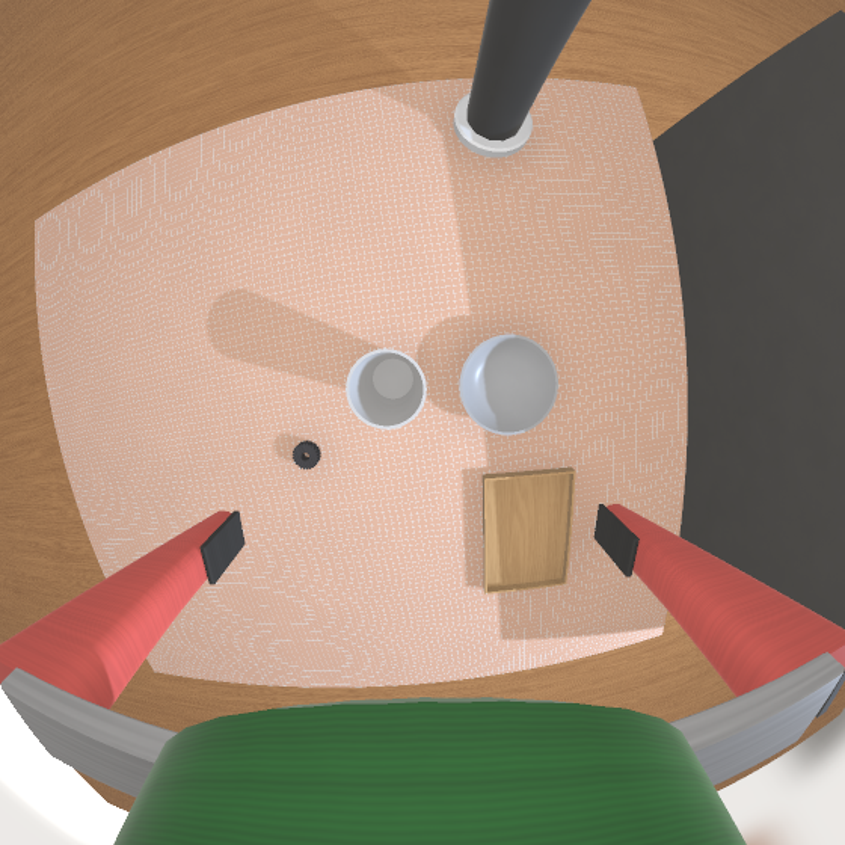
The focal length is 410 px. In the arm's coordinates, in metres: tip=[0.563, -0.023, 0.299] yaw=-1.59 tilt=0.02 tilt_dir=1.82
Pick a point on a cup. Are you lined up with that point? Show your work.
Cup: at (387, 388)
Where the gripper would land: (421, 396)
Error right in the image ≈ -0.038 m
Error up in the image ≈ -0.002 m
Image right, in the arm's axes = (cos(yaw), sin(yaw)) = (cos(-1.59), sin(-1.59)) = (-0.019, -1.000)
Image up, in the arm's axes = (-sin(yaw), cos(yaw)) = (1.000, -0.019)
Move = error right × image right + error up × image up = -0.038 × (-0.019, -1.000) + (-0.002) × (1.000, -0.019) = (-0.001, 0.038) m
New position = tip + move = (0.563, -0.023) + (-0.001, 0.038) = (0.562, 0.015) m
Length of the move = √((-0.001)² + 0.038²) = 0.038 m
Lined up (within 0.02 m)? 0.038 ≥ 0.02, so no
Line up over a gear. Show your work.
Gear: at (301, 454)
Where the gripper would land: (421, 396)
Error right in the image ≈ -0.139 m
Error up in the image ≈ -0.074 m
Image right, in the arm's axes = (cos(yaw), sin(yaw)) = (cos(-1.59), sin(-1.59)) = (-0.019, -1.000)
Image up, in the arm's axes = (-sin(yaw), cos(yaw)) = (1.000, -0.019)
Move = error right × image right + error up × image up = -0.139 × (-0.019, -1.000) + (-0.074) × (1.000, -0.019) = (-0.071, 0.140) m
New position = tip + move = (0.563, -0.023) + (-0.071, 0.140) = (0.492, 0.117) m
Length of the move = √((-0.071)² + 0.140²) = 0.157 m
Lined up already (within 0.02 m)? 0.157 ≥ 0.02, so no
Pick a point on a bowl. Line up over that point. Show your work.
Bowl: at (509, 384)
Where the gripper would land: (421, 396)
Error right in the image ≈ 0.098 m
Error up in the image ≈ 0.001 m
Image right, in the arm's axes = (cos(yaw), sin(yaw)) = (cos(-1.59), sin(-1.59)) = (-0.019, -1.000)
Image up, in the arm's axes = (-sin(yaw), cos(yaw)) = (1.000, -0.019)
Move = error right × image right + error up × image up = 0.098 × (-0.019, -1.000) + 0.001 × (1.000, -0.019) = (-0.001, -0.098) m
New position = tip + move = (0.563, -0.023) + (-0.001, -0.098) = (0.562, -0.121) m
Length of the move = √((-0.001)² + (-0.098)²) = 0.098 m
Lined up already (within 0.02 m)? 0.098 ≥ 0.02, so no
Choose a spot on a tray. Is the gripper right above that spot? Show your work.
Tray: at (527, 528)
Where the gripper would land: (421, 396)
Error right in the image ≈ 0.128 m
Error up in the image ≈ -0.179 m
Image right, in the arm's axes = (cos(yaw), sin(yaw)) = (cos(-1.59), sin(-1.59)) = (-0.019, -1.000)
Image up, in the arm's axes = (-sin(yaw), cos(yaw)) = (1.000, -0.019)
Move = error right × image right + error up × image up = 0.128 × (-0.019, -1.000) + (-0.179) × (1.000, -0.019) = (-0.181, -0.125) m
New position = tip + move = (0.563, -0.023) + (-0.181, -0.125) = (0.382, -0.148) m
Length of the move = √((-0.181)² + (-0.125)²) = 0.220 m
Lined up (within 0.02 m)? 0.220 ≥ 0.02, so no
